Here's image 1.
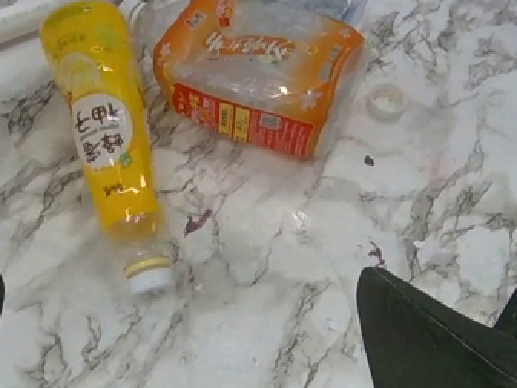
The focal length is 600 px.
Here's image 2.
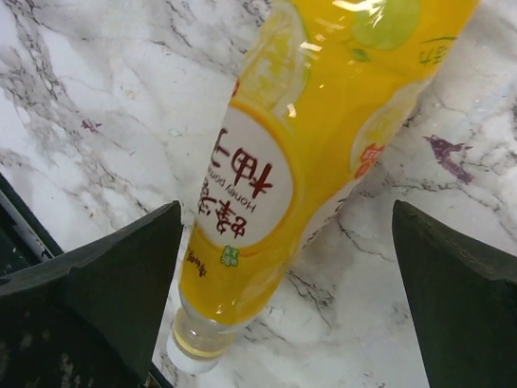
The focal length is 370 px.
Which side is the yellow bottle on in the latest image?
right
